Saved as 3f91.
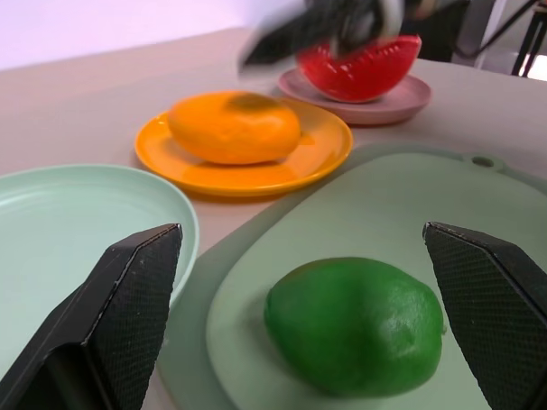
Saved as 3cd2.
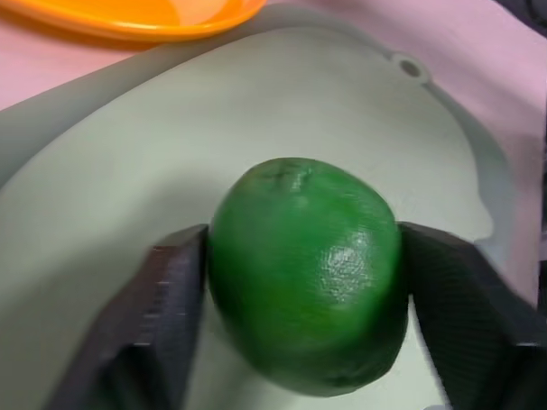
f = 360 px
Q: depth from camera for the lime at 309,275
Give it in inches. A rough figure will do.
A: 3
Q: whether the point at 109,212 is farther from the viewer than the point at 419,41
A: No.
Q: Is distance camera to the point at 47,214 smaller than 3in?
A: No.
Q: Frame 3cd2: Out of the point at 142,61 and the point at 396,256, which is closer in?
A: point at 396,256
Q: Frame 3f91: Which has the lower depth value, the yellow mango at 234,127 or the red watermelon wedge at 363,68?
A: yellow mango
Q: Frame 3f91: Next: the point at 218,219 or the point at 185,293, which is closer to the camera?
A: point at 185,293
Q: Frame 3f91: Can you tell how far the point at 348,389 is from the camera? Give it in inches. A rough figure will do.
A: 5
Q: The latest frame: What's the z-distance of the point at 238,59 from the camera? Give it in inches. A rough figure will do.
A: 8
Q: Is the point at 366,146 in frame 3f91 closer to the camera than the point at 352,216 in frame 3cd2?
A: No.
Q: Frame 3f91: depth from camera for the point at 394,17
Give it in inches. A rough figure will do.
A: 10
